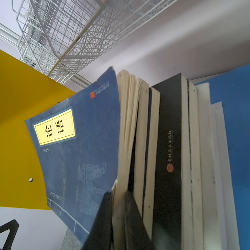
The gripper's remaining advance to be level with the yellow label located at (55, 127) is 9 centimeters.
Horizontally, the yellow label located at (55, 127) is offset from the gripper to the left.
